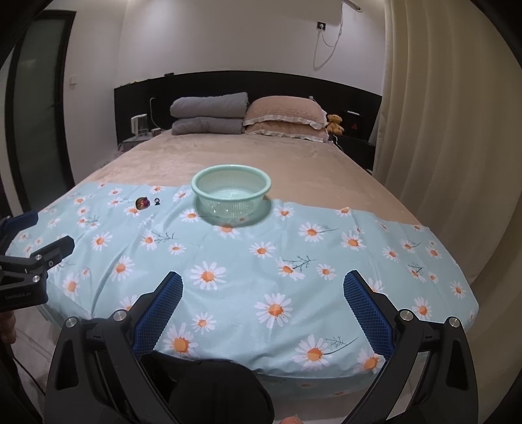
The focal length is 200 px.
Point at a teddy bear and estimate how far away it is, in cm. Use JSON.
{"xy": [334, 119], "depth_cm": 169.2}
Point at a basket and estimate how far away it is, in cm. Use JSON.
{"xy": [229, 192], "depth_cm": 60.5}
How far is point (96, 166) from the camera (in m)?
1.65
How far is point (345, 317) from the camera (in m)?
0.28
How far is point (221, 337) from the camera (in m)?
0.25
